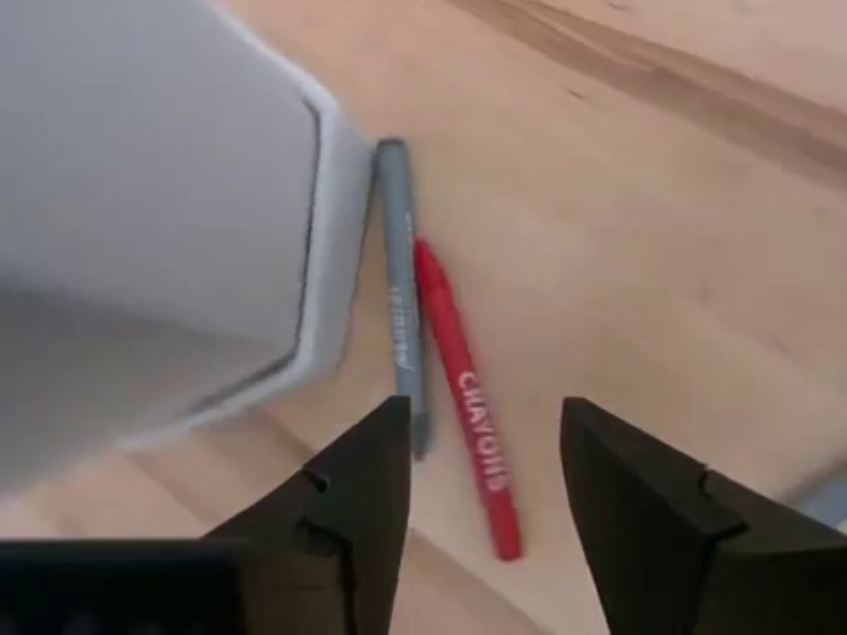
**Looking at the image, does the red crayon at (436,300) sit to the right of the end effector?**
Nope.

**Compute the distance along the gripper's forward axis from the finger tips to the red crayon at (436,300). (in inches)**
1.9 in.

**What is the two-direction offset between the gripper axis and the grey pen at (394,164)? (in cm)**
Left: 2.2 cm, then up: 4.0 cm.

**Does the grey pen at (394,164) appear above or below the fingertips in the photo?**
Above.

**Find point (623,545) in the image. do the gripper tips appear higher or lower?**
Higher.

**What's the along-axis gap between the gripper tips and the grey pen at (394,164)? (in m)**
0.065 m.

